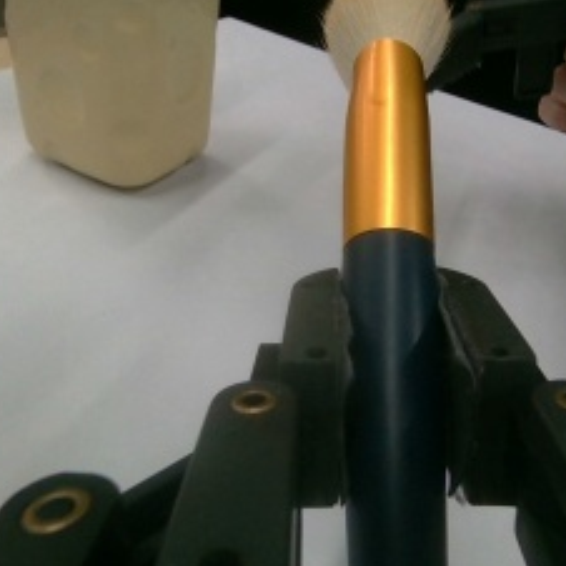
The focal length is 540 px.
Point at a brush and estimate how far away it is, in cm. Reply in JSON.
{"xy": [386, 141], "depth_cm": 9.1}
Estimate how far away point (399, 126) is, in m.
0.092
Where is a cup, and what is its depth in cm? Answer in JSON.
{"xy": [113, 76], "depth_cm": 24.9}
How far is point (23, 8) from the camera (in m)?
0.242
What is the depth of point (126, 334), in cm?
21.7
